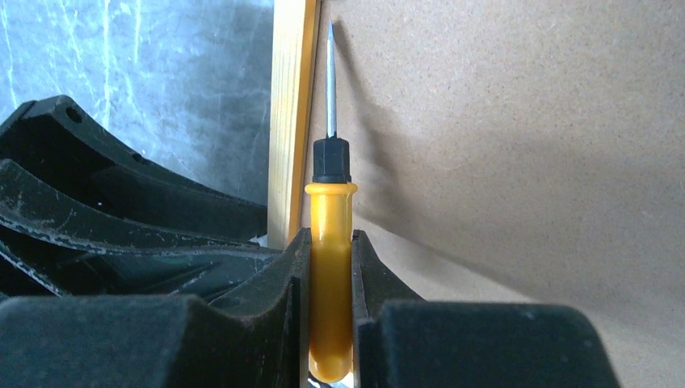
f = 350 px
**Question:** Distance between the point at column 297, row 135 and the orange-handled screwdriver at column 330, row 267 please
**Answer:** Approx. 2.5 inches

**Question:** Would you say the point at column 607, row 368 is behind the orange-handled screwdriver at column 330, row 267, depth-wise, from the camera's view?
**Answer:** Nope

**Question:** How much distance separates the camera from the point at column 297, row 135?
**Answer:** Approx. 6.2 inches

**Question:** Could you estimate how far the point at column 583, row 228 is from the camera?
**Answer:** Approx. 4.7 inches

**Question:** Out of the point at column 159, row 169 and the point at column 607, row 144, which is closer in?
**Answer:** The point at column 607, row 144

